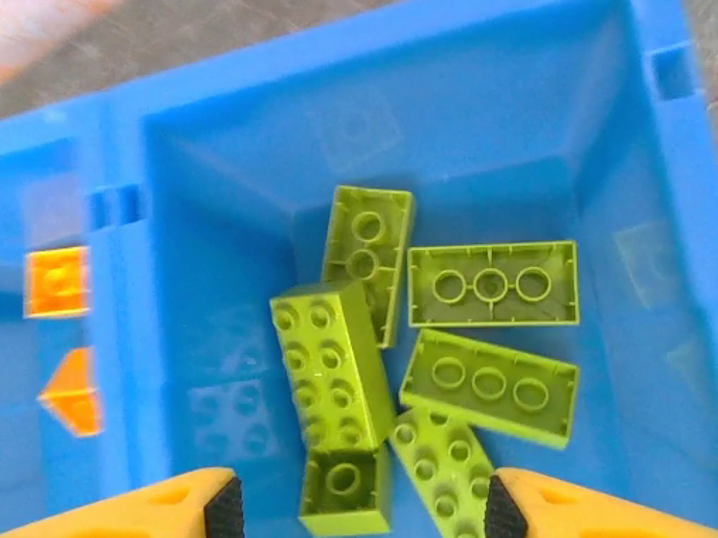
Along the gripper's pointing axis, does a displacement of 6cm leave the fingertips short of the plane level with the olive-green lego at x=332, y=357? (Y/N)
Y
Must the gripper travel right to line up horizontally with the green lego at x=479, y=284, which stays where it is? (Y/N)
Y
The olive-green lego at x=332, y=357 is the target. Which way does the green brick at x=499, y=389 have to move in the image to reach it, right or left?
Left
